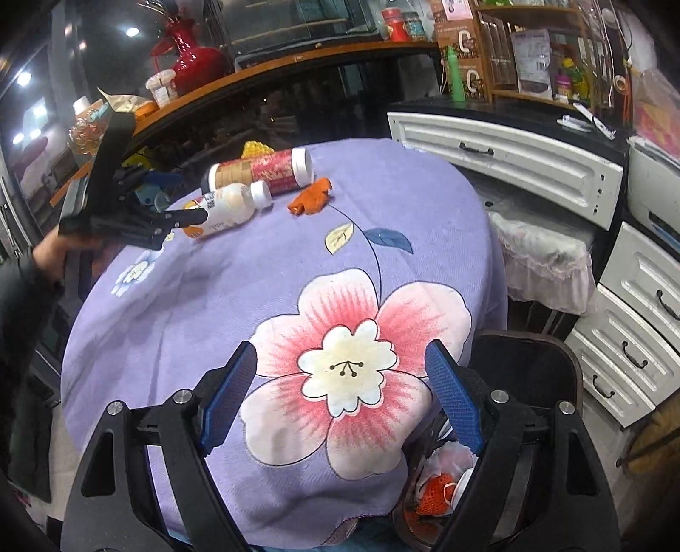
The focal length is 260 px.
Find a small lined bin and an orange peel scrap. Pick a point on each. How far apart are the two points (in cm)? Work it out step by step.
Small lined bin: at (528, 364), depth ~ 30.4 cm
Orange peel scrap: at (310, 197), depth ~ 32.0 cm
Gap in the image plane ~ 39.9 cm
Depth gap = 32.0 - 30.4 = 1.6 cm
Total distance = sqrt(gap in the image plane**2 + depth gap**2) = sqrt(39.9**2 + 1.6**2) = 39.9 cm
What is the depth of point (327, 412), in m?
0.136
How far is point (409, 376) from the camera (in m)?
0.140
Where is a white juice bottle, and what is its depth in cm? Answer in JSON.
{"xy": [232, 206], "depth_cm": 32.7}
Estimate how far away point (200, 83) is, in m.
0.668
